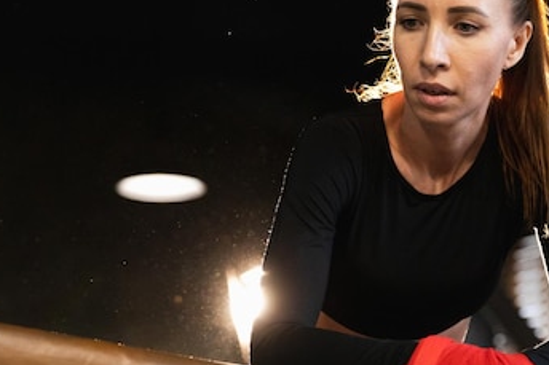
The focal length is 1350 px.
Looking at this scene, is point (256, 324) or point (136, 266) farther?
point (136, 266)

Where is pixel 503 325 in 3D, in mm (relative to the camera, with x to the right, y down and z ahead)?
(767, 482, 4508)

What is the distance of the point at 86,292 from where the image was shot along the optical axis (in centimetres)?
370

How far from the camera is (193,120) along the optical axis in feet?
13.1

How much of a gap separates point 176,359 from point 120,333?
86.7 inches

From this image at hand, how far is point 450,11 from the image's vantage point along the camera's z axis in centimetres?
136

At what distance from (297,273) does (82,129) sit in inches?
111

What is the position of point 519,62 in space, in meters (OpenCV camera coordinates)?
(0.27, -0.13, 1.48)

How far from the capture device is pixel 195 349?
3.30 meters

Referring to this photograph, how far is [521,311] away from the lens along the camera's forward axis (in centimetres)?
480

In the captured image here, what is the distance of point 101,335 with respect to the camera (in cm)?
356

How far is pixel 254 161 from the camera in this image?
393cm

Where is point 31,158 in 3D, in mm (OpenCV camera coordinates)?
(-718, -71, 4045)

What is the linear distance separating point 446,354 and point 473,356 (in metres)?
0.03

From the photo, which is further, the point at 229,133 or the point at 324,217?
the point at 229,133

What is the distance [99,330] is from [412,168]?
2285mm

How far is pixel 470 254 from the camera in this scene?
141 cm

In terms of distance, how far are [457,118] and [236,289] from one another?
1933mm

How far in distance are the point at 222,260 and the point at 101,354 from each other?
208 cm

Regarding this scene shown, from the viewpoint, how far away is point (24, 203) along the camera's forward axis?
3.97 metres

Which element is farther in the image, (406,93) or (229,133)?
(229,133)
